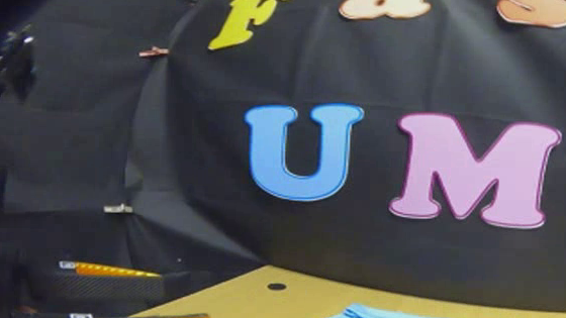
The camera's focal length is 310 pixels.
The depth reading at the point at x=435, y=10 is 23.1in.
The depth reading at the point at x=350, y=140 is 29.0in.
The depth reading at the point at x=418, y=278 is 27.0in.
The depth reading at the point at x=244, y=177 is 34.8in.
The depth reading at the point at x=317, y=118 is 30.6in.
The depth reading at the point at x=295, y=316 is 25.5in.
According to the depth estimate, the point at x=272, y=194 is 34.4in from the camera.
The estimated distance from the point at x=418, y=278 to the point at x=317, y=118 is 21.4in.
